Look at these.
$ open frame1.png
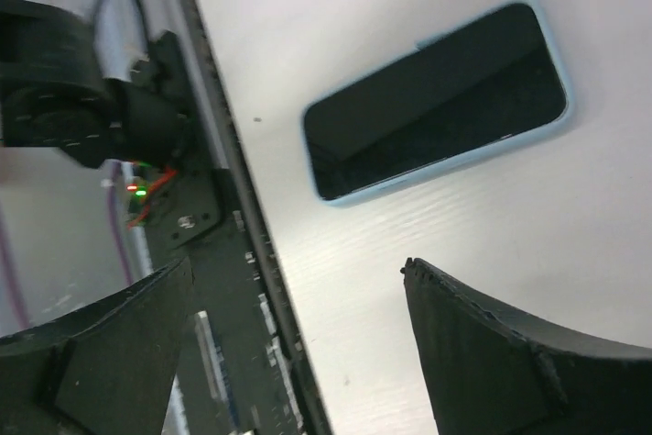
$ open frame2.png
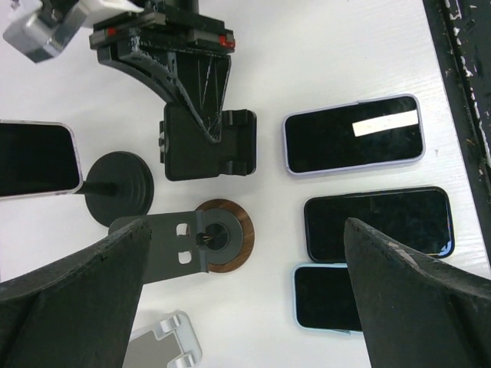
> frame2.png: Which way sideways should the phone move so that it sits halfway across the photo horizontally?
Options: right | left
left
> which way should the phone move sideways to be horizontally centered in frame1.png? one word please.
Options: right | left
left
